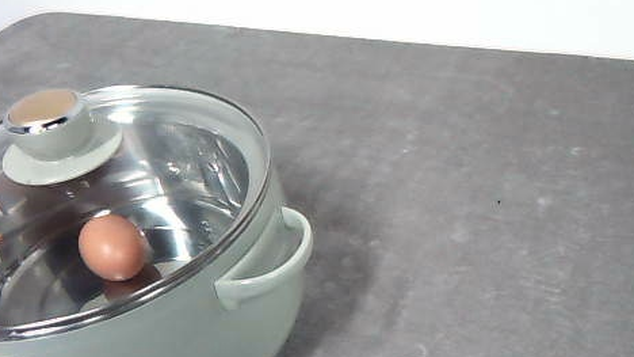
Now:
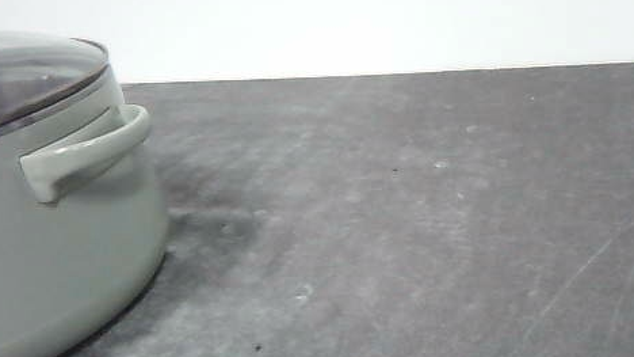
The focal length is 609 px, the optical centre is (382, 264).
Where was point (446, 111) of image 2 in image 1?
[551, 121]
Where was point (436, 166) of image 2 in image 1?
[540, 202]
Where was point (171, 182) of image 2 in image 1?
[289, 188]
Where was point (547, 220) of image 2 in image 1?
out of view
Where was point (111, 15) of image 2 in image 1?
out of view
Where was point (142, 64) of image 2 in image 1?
[243, 10]
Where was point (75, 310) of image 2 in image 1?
out of view
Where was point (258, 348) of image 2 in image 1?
out of view
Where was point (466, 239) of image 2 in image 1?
[566, 310]
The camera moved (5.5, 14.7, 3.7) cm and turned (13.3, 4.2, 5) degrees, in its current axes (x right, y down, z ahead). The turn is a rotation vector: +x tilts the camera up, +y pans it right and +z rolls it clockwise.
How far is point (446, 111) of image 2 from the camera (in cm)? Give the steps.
In image 1: (551, 121)
Lens distortion: small
Corrected for the turn = (551, 121) rotated by (-13.3, -4.2, -5) degrees = (493, 254)
Disparity in y = 254 - 111 = 143 px
Pixels from centre = 254 - 264 = -10 px
Depth = (focal length * move down - pixels from centre * move ahead) / disparity = (609 * 14.7 - (-10) * 3.7) / 143 = (8952.3 - (-37)) / 143 = 8989.3 / 143 = 62.9 cm
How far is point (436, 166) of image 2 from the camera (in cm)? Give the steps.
In image 1: (540, 202)
Lens distortion: small
Corrected for the turn = (540, 202) rotated by (-13.3, -4.2, -5) degrees = (493, 332)
Disparity in y = 332 - 166 = 166 px
Pixels from centre = 332 - 264 = 68 px
Depth = (focal length * move down - pixels from centre * move ahead) / disparity = (609 * 14.7 - 68 * 3.7) / 166 = (8952.3 - 251.6) / 166 = 8700.7 / 166 = 52.4 cm
